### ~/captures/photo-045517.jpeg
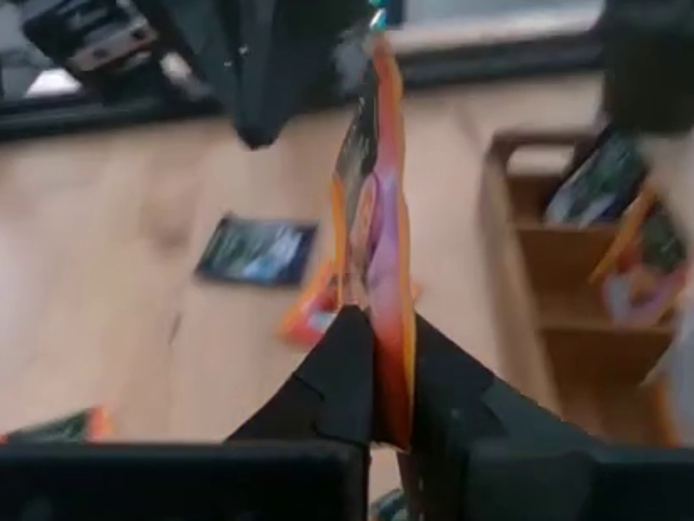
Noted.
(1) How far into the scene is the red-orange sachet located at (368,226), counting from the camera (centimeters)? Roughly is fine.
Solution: In camera coordinates, the red-orange sachet located at (368,226) has a depth of 11 cm.
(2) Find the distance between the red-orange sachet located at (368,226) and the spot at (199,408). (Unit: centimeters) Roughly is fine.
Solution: Measured in 3D, the distance from the red-orange sachet located at (368,226) to the spot at (199,408) is 22 cm.
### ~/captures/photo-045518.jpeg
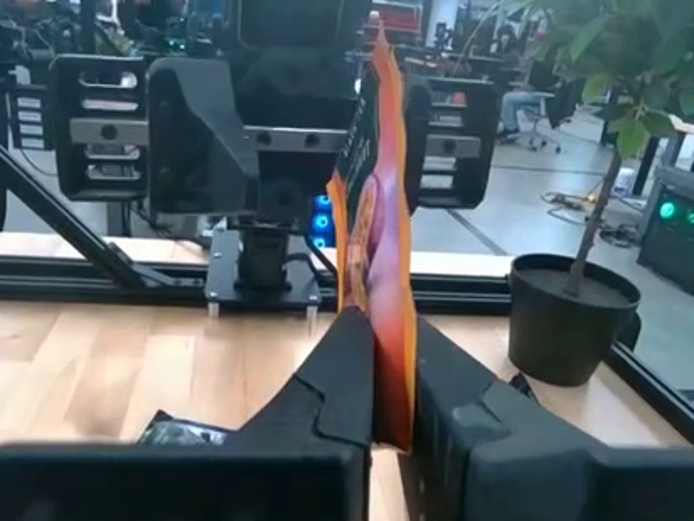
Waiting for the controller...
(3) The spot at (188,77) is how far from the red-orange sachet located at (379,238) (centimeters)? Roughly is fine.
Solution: The straight-line distance between the red-orange sachet located at (379,238) and the spot at (188,77) is 13 cm.
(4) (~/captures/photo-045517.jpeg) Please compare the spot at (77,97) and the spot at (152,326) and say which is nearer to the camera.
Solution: In the depth comparison of the spot at (77,97) and the spot at (152,326), the closer one is the spot at (152,326).
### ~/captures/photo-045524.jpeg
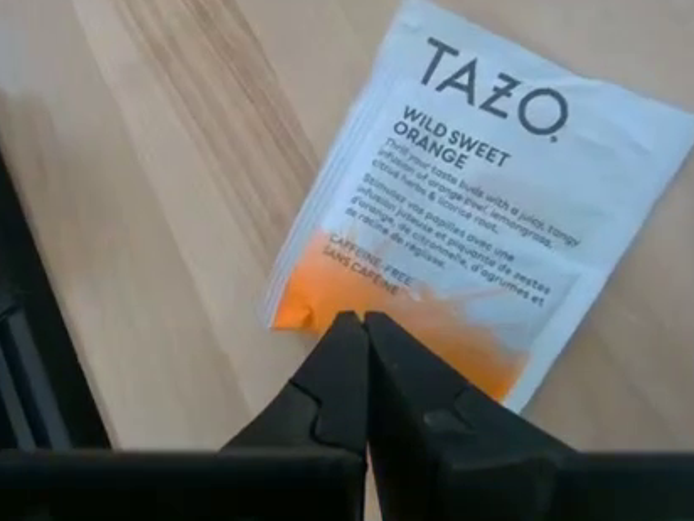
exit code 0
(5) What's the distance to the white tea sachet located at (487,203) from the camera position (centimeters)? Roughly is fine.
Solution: From the viewpoint of this photo, the white tea sachet located at (487,203) is 12 cm away.
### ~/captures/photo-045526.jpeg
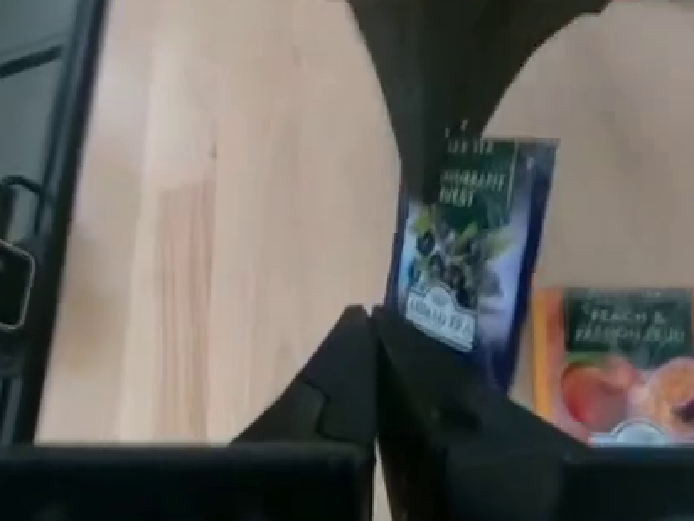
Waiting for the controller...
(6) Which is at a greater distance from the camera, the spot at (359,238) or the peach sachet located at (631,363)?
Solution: In this photo, of the spot at (359,238) and the peach sachet located at (631,363), the more distant one is the spot at (359,238).
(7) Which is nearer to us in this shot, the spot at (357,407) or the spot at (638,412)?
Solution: The spot at (357,407) and the spot at (638,412) differ in depth, and the closer of them is the spot at (357,407).
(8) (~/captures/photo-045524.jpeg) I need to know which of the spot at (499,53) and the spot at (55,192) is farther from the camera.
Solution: Between the spot at (499,53) and the spot at (55,192), the greater distance from the camera belongs to the spot at (55,192).
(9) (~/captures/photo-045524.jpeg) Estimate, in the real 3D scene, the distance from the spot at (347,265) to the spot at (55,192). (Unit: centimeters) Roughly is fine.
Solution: The vector from the spot at (347,265) to the spot at (55,192) has a length of 10 cm.
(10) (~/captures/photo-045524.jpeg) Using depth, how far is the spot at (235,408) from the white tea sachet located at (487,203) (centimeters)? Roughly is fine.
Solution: The distance of the spot at (235,408) from the white tea sachet located at (487,203) is about 8 cm.
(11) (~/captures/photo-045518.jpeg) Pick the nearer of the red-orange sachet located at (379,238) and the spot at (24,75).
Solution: Between the red-orange sachet located at (379,238) and the spot at (24,75), the one closer to the camera is the red-orange sachet located at (379,238).
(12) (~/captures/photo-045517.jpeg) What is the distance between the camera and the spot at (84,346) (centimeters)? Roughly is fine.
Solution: The distance between the lens and the spot at (84,346) is 33 cm.
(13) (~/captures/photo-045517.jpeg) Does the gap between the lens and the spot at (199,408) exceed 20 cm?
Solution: Yes
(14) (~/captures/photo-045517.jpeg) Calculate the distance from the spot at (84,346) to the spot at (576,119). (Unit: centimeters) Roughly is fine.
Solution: From the spot at (84,346) to the spot at (576,119) it is 45 cm.
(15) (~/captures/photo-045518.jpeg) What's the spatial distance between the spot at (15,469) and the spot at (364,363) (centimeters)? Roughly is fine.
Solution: A string stretched from the spot at (15,469) to the spot at (364,363) would measure 5 cm.
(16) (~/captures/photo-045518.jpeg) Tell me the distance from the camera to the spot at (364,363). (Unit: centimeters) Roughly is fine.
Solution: The camera depth at the spot at (364,363) is 8 cm.
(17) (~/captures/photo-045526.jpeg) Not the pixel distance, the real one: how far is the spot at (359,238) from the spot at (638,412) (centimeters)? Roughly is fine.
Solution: The spot at (359,238) and the spot at (638,412) sit about 13 cm from each other.
